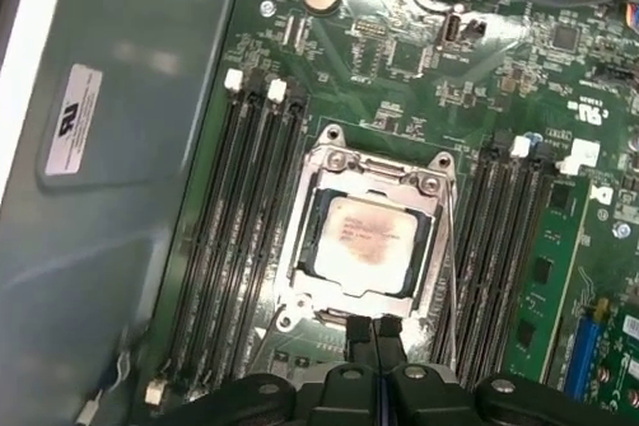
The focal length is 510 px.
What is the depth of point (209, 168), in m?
0.25
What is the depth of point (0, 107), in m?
0.10
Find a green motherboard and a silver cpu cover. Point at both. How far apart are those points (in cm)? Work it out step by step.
Green motherboard: pixel (421, 60), depth ≈ 24.8 cm
Silver cpu cover: pixel (368, 228), depth ≈ 23.7 cm
Difference across the image ≈ 8.5 cm
Depth difference = 24.8 − 23.7 = 1.1 cm
Total distance = √(difference across the image² + depth difference²) = √(8.5² + 1.1²) = 8.6 cm
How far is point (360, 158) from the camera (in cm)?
24.1
